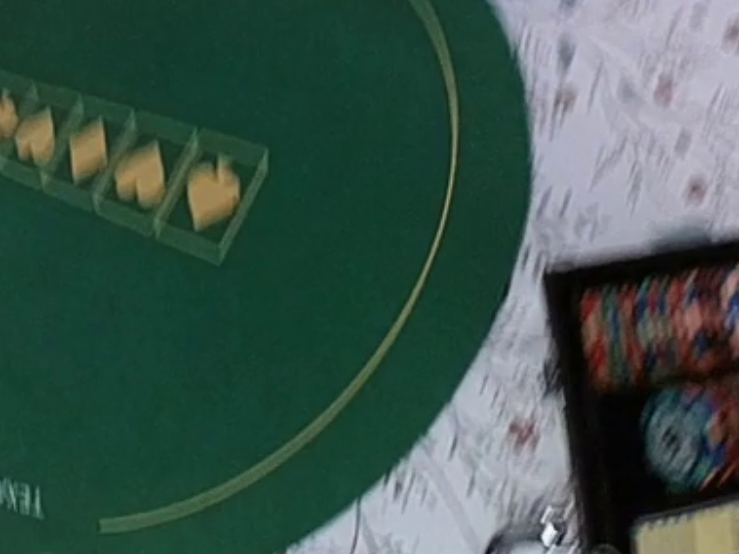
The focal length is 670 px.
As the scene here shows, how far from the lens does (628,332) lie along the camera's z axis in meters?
0.234

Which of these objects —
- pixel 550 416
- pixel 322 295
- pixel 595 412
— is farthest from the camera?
pixel 322 295

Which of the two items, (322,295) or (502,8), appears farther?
(502,8)

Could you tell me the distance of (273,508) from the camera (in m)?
0.273

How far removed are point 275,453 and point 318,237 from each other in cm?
10.1

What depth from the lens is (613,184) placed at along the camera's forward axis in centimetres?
29.2

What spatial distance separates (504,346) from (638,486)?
0.083m

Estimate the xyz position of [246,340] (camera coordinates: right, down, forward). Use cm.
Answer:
(-5.6, 2.9, 29.9)

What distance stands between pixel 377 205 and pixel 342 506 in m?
0.136

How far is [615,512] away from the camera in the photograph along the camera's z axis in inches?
8.75

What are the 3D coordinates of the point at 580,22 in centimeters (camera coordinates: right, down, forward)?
(11.3, -13.2, 32.1)

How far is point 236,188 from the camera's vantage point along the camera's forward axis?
325 millimetres

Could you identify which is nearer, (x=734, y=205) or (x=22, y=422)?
(x=734, y=205)

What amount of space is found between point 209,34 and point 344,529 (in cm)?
27.8

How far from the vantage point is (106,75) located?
36.8 cm

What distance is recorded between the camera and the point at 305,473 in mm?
276

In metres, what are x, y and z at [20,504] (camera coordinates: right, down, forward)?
(-0.176, 0.118, 0.293)

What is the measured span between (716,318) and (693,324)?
10mm

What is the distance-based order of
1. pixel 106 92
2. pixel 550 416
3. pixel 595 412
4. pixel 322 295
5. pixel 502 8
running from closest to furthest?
pixel 595 412, pixel 550 416, pixel 322 295, pixel 502 8, pixel 106 92

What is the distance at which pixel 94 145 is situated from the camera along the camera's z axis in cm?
35.2

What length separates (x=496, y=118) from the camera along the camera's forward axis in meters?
0.310

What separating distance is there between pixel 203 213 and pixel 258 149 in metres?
0.043

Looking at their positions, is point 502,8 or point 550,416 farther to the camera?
point 502,8
